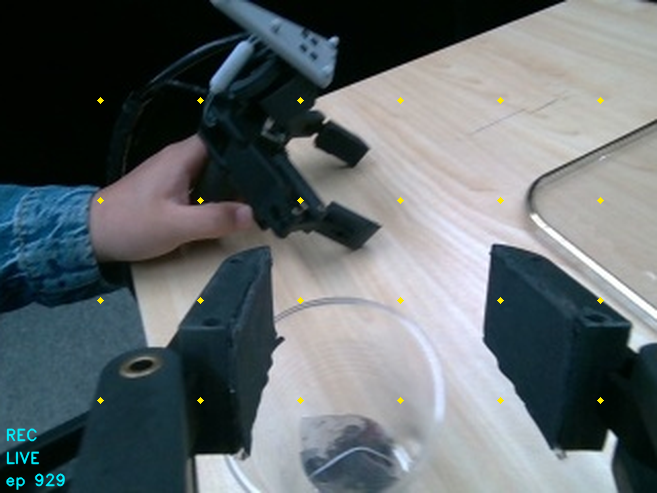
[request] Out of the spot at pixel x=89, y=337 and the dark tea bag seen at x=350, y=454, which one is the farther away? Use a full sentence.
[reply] For the spot at pixel x=89, y=337 versus the dark tea bag seen at x=350, y=454, the deeper object is the spot at pixel x=89, y=337.
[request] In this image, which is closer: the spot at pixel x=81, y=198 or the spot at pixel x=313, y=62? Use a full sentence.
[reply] In this photo, of the spot at pixel x=81, y=198 and the spot at pixel x=313, y=62, the one closer to the camera is the spot at pixel x=313, y=62.
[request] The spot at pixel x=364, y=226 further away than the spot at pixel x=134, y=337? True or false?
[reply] False.
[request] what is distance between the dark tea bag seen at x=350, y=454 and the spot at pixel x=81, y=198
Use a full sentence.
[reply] Between the dark tea bag seen at x=350, y=454 and the spot at pixel x=81, y=198, the distance is 9.4in.
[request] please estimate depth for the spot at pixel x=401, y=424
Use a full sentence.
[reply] From the lens, the spot at pixel x=401, y=424 is about 8.5in away.
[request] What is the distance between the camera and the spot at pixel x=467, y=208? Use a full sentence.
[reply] The spot at pixel x=467, y=208 is at a depth of 12.4in.
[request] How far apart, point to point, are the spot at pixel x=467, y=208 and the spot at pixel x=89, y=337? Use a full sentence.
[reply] The straight-line distance between the spot at pixel x=467, y=208 and the spot at pixel x=89, y=337 is 44.0in.
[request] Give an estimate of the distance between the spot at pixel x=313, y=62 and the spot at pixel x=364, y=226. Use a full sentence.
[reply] The distance separating the spot at pixel x=313, y=62 and the spot at pixel x=364, y=226 is roughly 4.0in.
